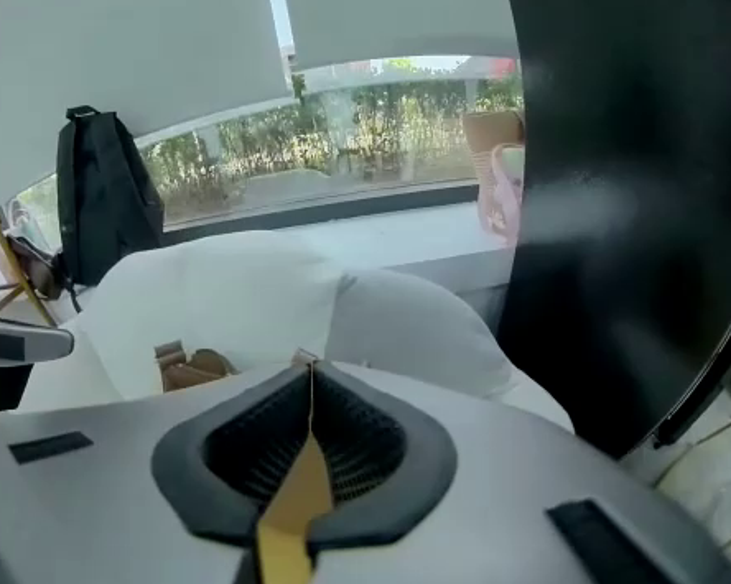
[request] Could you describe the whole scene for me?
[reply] A large, soft white object sits in front of a low window, with a brown item resting on it and a black backpack standing at the left. Pale shades cover the upper part of the window, and greenery is visible outside. A big dark panel fills the right side, and the gripper's grey body and black fingers take up the foreground.
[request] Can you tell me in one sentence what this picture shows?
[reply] A gripper's camera looks out over a plump white cushion-like object toward a window with partly lowered shades, with a black backpack standing to the left.
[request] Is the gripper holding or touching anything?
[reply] It doesn't clearly appear to be.
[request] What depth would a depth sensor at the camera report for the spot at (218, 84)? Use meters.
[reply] About 0.399 m.
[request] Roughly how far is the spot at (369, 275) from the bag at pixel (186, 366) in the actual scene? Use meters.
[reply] Around 0.266 m, point to point.
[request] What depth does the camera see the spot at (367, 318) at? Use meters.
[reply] The camera is 0.331 m from the spot at (367, 318).
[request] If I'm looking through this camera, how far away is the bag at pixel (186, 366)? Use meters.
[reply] 0.256 m, roughly.
